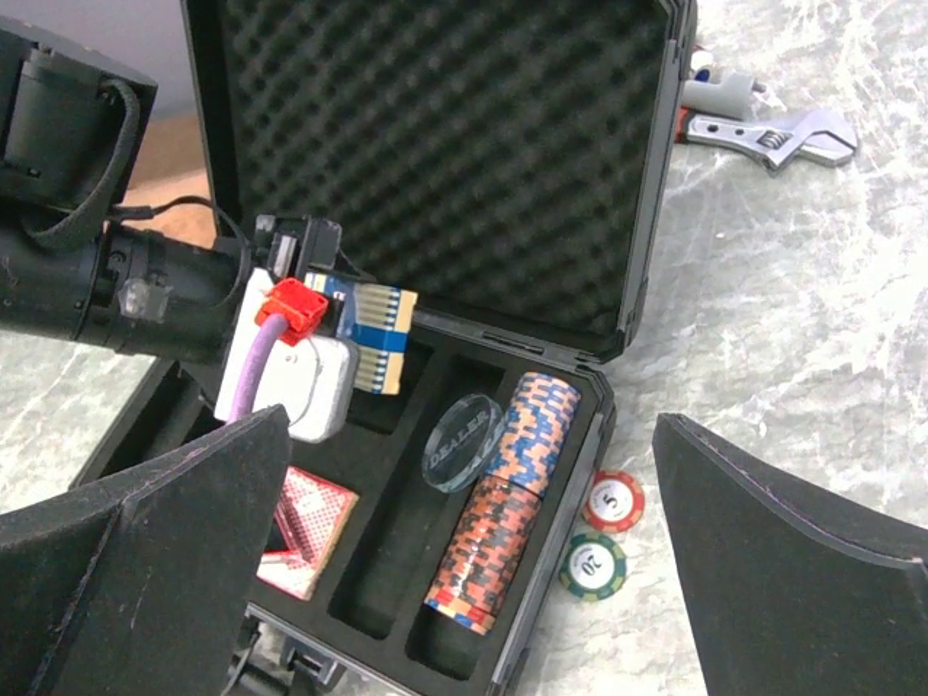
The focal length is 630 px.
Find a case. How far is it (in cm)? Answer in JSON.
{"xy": [452, 124], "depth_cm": 38.8}
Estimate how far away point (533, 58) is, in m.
0.350
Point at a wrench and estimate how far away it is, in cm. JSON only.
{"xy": [812, 134], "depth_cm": 48.0}
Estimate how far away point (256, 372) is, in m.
0.209
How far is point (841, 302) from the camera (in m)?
0.427
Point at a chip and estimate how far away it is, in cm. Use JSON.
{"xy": [594, 565], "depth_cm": 38.4}
